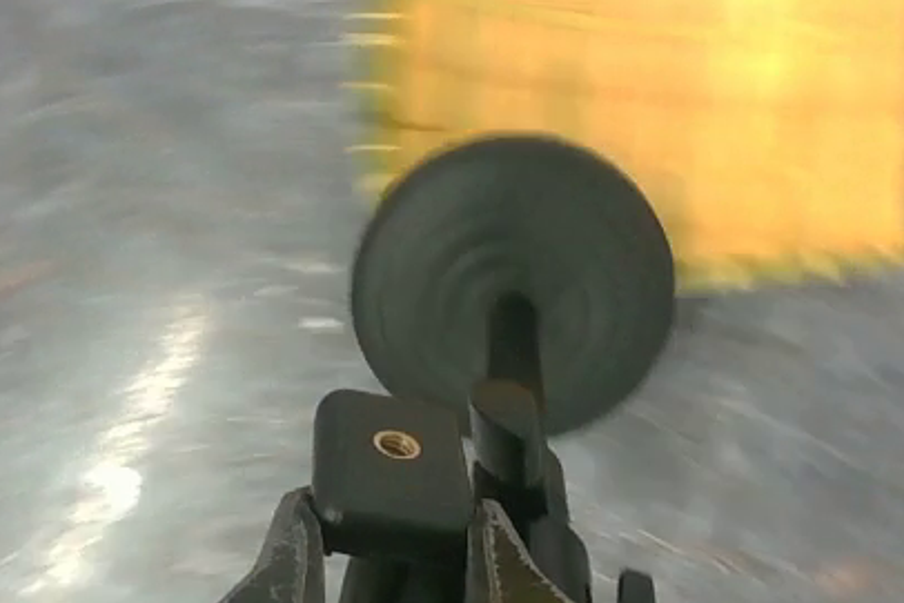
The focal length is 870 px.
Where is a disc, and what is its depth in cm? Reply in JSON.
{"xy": [513, 281], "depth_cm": 30.4}
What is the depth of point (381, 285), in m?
0.31
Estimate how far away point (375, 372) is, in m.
0.32
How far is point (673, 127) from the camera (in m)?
0.33
